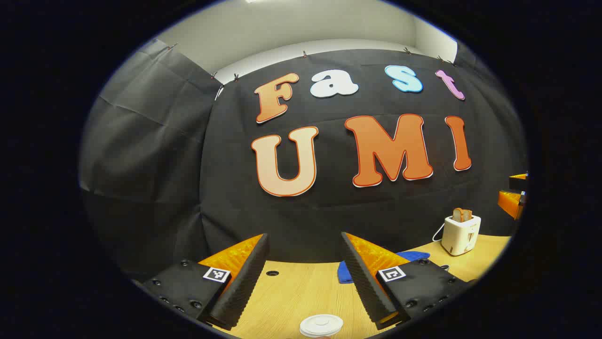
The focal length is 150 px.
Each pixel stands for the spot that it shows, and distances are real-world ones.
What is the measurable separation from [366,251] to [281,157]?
58.2 centimetres

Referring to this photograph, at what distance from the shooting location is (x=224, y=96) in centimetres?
76.7

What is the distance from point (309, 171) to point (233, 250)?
513mm

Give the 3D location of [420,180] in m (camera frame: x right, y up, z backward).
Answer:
(0.476, -0.034, -0.466)

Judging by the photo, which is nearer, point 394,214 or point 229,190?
point 394,214

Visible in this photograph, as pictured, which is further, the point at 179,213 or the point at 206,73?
the point at 206,73

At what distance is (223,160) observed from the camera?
680 millimetres

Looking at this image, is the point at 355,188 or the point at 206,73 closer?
the point at 355,188

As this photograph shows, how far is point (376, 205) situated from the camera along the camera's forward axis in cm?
52.0

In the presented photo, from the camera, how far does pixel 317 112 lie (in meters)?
0.628

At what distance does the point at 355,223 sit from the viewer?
0.544m

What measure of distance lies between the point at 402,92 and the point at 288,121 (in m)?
0.605

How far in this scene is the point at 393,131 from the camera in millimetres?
508

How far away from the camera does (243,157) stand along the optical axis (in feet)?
2.223

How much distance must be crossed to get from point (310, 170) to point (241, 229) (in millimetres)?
460

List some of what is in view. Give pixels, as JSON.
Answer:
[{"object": "white round lid", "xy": [321, 325]}, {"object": "white toaster", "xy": [461, 233]}, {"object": "blue cloth", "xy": [345, 273]}, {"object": "wooden table", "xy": [291, 292]}]

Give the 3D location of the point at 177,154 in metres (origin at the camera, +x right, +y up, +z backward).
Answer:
(-0.587, 0.098, -0.526)

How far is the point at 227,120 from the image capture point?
2.350 ft
